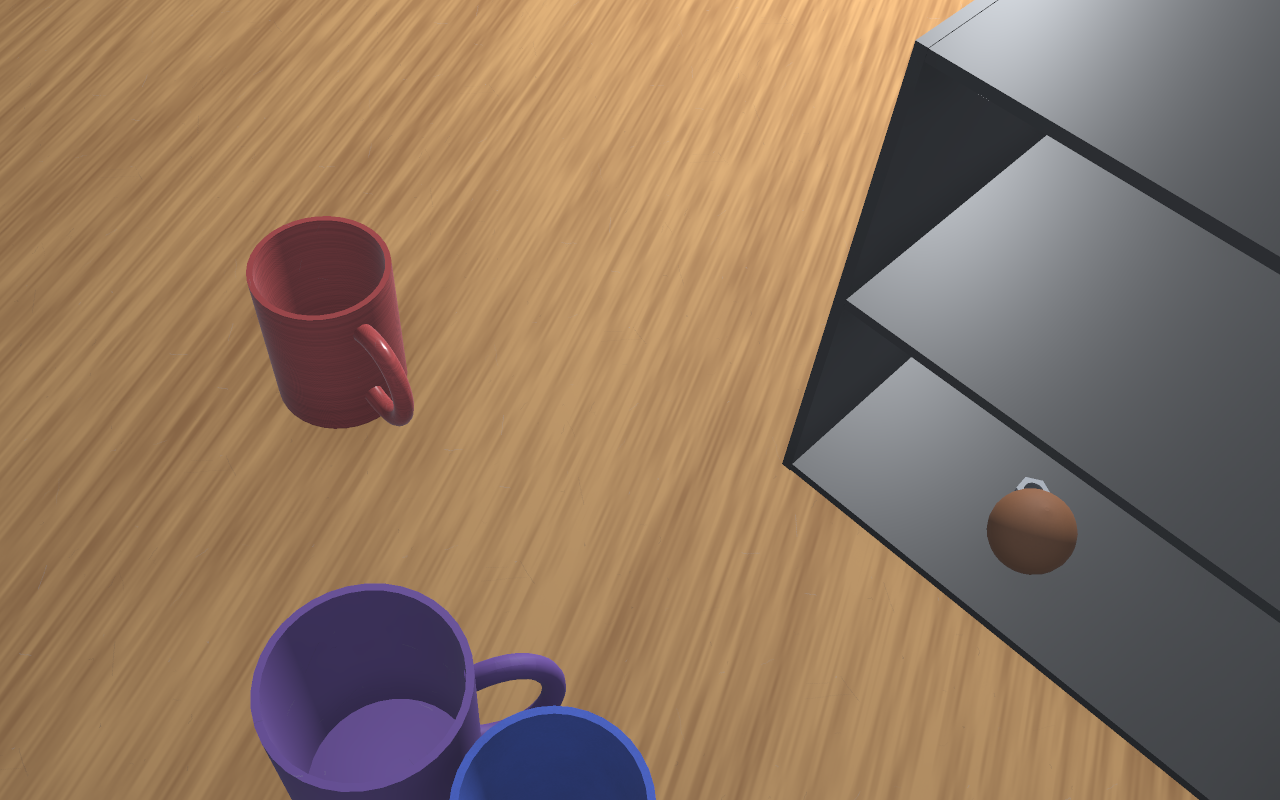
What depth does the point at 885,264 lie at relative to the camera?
20.33 inches

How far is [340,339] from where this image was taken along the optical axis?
1.817 feet

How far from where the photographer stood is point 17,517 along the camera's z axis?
565mm

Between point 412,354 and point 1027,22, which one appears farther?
point 412,354

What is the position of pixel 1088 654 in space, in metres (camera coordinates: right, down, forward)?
(0.218, 0.124, 0.558)

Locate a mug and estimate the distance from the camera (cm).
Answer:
(338, 343), 55.6 cm

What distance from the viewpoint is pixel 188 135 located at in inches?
28.93

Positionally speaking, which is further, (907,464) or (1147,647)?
(907,464)

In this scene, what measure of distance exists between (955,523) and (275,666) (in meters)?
0.346

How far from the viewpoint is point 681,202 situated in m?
0.732

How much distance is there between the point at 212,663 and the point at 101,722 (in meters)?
0.051

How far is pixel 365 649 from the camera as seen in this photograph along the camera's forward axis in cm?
47.5

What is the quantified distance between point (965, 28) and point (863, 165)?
14.15 inches

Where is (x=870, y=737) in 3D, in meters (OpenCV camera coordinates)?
(0.106, 0.156, 0.530)

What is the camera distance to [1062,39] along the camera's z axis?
40.9 cm

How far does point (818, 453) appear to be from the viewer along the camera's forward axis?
617 millimetres

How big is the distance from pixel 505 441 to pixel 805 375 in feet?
0.575

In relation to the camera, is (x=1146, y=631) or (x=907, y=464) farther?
(x=907, y=464)
